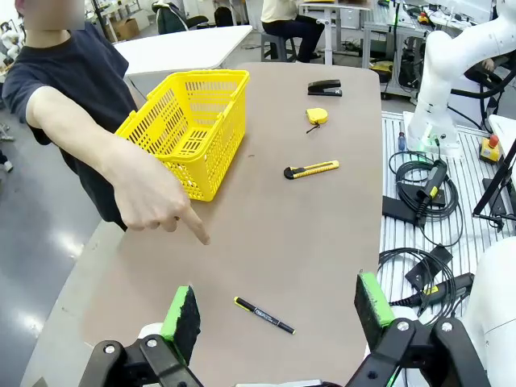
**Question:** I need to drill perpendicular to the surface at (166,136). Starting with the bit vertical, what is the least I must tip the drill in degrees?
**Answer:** 85

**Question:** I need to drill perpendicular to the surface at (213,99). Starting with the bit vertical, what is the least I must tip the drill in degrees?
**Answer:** 85

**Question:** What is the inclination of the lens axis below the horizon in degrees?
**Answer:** 50

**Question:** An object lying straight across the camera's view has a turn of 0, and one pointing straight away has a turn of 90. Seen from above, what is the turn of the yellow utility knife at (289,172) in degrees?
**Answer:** 13

